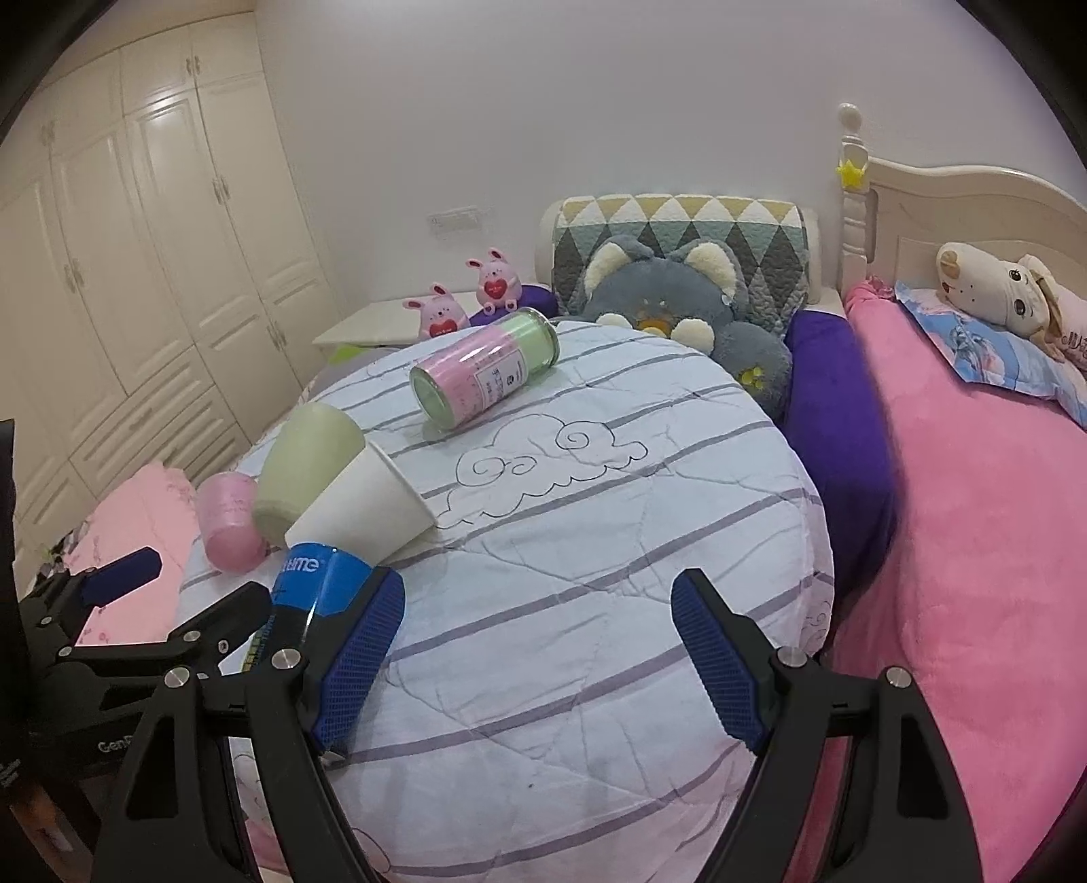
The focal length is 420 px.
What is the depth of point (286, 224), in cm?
153.9
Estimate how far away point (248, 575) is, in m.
0.275
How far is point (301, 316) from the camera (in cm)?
178.5
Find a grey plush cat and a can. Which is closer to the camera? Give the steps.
Grey plush cat: at (688, 295), depth ≈ 79.2 cm
Can: at (469, 375), depth ≈ 34.4 cm
Comparison: 34.4 < 79.2
Closer: can
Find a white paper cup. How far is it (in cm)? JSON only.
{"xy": [367, 513], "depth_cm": 23.8}
